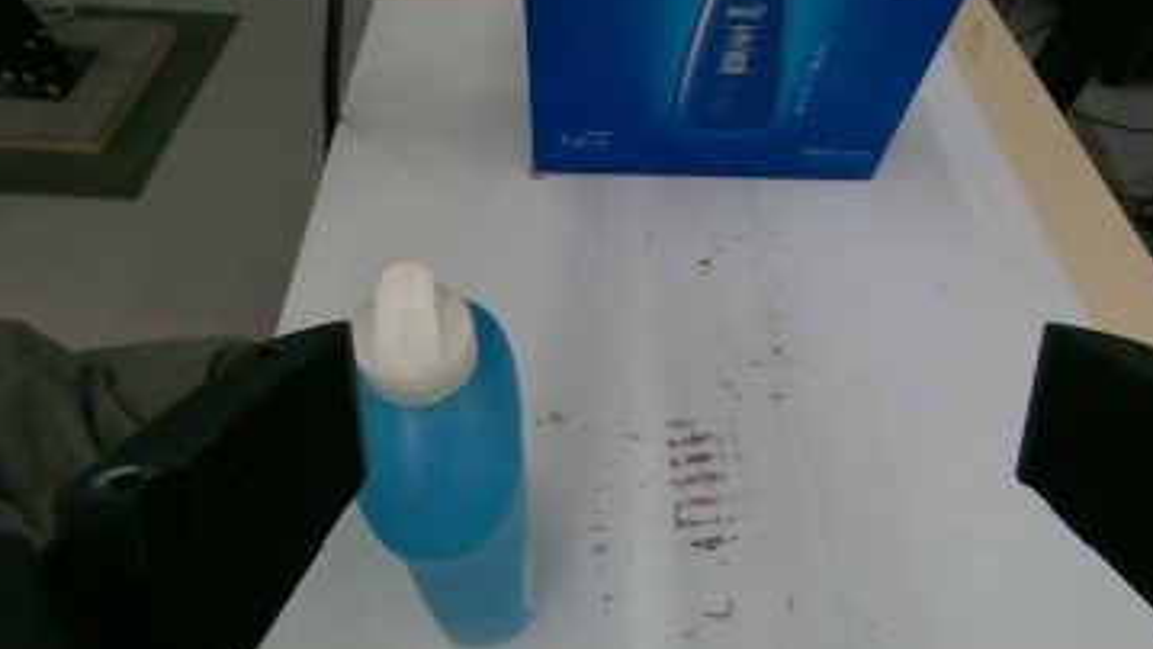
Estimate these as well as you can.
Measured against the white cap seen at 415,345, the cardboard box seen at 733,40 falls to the right in the image.
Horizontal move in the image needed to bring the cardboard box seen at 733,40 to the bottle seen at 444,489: left.
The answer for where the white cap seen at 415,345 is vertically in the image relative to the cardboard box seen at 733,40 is down.
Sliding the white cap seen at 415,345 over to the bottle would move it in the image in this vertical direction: down.
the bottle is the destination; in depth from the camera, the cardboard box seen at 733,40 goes closer
